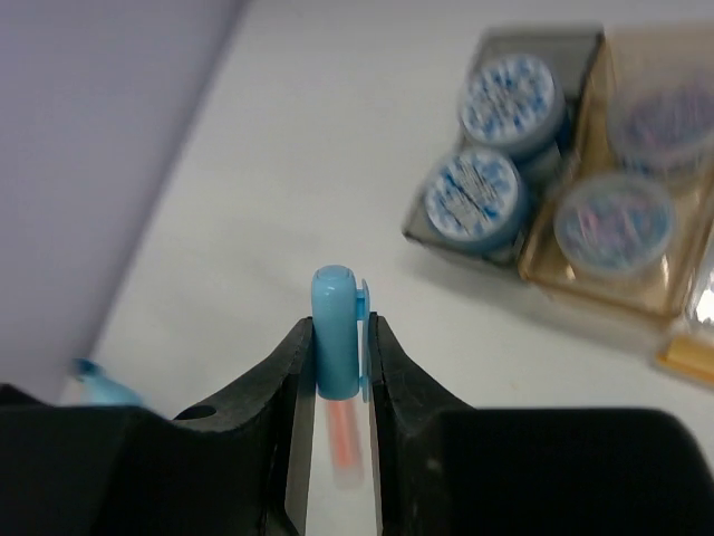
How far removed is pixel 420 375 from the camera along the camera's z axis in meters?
0.09

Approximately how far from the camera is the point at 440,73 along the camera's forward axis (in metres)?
0.39

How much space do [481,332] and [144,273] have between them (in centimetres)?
44.4

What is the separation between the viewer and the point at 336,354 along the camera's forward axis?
0.11m

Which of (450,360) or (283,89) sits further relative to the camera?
(283,89)

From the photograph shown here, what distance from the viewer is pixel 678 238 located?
217mm

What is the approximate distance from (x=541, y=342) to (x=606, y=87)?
0.523ft

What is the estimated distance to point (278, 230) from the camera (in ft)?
1.49

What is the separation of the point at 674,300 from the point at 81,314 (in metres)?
0.67

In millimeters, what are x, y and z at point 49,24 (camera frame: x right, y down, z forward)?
(-347, -277, 489)

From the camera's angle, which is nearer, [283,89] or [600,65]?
[600,65]

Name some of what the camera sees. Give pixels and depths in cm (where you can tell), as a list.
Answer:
- light blue cap (333, 318): 13.0 cm
- orange stick (344, 443)

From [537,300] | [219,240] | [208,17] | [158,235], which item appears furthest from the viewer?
[208,17]

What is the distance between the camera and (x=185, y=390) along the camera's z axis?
0.47m

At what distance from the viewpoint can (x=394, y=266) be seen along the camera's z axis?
1.201 ft

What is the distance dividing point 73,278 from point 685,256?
662 millimetres

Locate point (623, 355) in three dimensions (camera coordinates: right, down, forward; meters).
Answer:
(0.160, 0.051, 0.264)

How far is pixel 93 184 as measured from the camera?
0.57m
